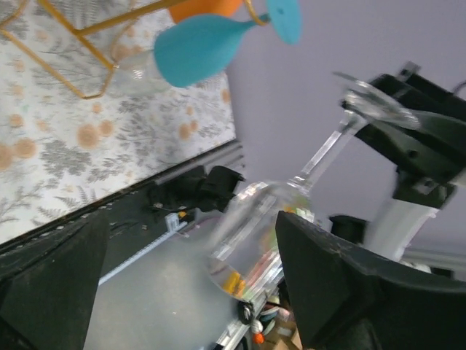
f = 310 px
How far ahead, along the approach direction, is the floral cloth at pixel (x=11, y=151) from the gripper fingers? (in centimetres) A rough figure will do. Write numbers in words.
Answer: Twenty-two centimetres.
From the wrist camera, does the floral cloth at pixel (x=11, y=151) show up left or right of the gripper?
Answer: Left.
